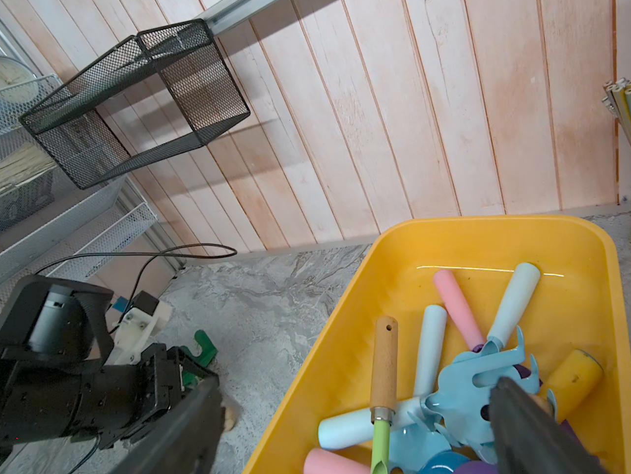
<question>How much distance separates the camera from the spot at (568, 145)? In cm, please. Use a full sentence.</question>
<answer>The camera's distance to the spot at (568, 145) comes out to 37.9cm.</answer>
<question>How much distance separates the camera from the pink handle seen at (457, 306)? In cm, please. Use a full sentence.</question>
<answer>The camera's distance to the pink handle seen at (457, 306) comes out to 35.0cm.</answer>
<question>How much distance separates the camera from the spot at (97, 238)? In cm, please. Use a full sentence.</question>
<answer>The camera's distance to the spot at (97, 238) comes out to 72.1cm.</answer>
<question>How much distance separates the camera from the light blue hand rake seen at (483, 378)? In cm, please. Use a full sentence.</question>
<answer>The camera's distance to the light blue hand rake seen at (483, 378) comes out to 28.1cm.</answer>
